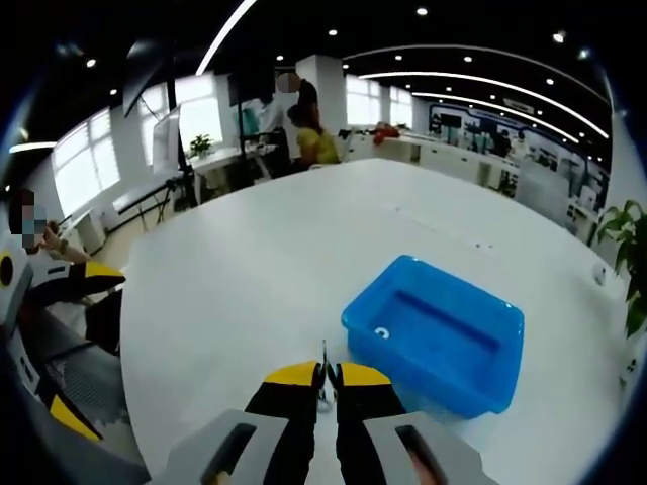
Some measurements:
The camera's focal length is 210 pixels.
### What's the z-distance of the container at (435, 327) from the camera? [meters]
0.210 meters

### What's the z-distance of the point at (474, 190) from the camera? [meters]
0.646 meters

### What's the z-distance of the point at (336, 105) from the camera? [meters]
3.555 meters

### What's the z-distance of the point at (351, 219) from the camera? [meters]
0.432 meters

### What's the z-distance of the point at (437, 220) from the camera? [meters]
0.429 meters

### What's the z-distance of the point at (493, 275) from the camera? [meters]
0.273 meters

